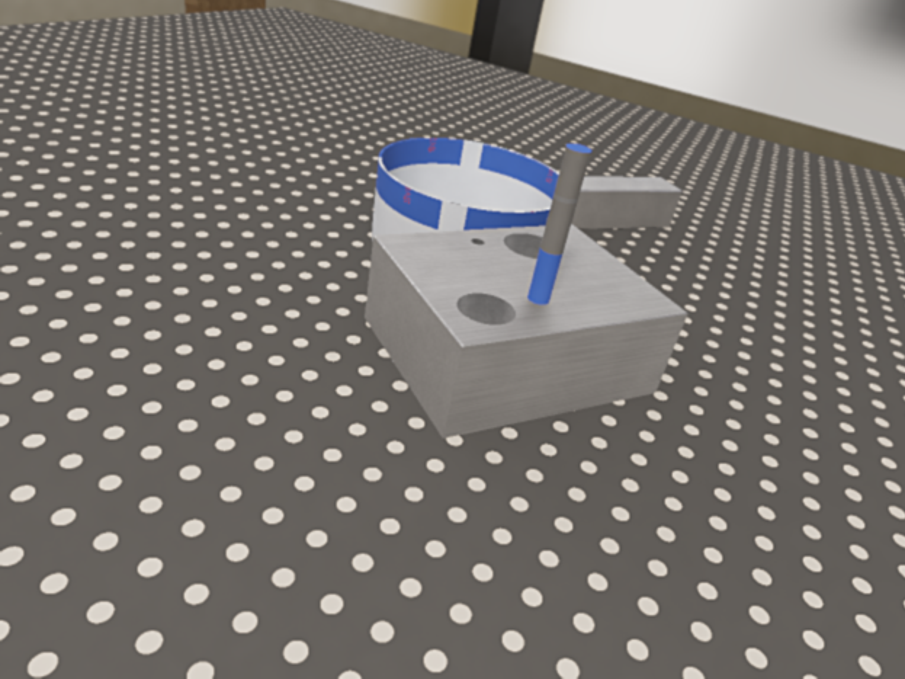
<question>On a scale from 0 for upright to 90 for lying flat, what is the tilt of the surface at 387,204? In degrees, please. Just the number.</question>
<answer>1</answer>
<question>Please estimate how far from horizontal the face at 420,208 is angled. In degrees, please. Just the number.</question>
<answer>89</answer>
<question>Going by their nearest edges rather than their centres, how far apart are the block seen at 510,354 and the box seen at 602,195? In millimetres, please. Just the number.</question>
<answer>88</answer>
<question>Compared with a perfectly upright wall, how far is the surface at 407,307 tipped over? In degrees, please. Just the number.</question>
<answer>0</answer>
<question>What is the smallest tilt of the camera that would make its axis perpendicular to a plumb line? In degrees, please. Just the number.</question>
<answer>33</answer>
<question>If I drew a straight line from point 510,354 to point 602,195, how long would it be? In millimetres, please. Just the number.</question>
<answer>222</answer>
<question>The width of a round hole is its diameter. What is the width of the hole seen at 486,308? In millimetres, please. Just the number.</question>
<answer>22</answer>
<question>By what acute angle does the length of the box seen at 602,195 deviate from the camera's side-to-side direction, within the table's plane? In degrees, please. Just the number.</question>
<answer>23</answer>
